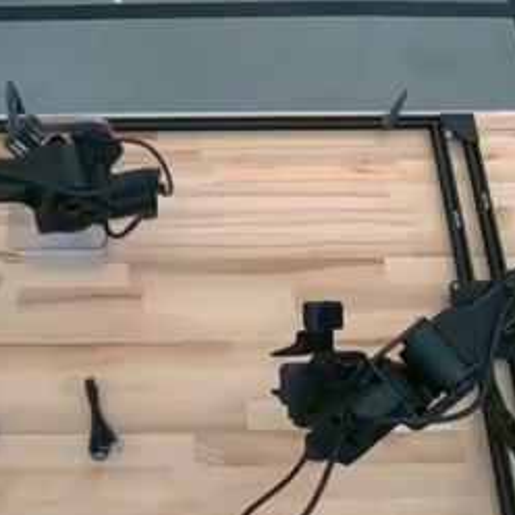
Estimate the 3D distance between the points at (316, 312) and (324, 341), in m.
0.040
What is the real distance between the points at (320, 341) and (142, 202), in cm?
27.1
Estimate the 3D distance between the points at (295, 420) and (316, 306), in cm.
13.1
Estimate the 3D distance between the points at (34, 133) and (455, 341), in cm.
55.6
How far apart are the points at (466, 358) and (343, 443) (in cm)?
14.2
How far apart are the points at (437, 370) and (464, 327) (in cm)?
5.0
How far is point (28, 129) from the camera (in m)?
0.850
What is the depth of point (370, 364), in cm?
66.0
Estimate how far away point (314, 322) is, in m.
0.760
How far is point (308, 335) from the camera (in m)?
0.775
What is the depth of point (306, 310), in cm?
76.6
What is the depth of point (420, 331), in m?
0.638
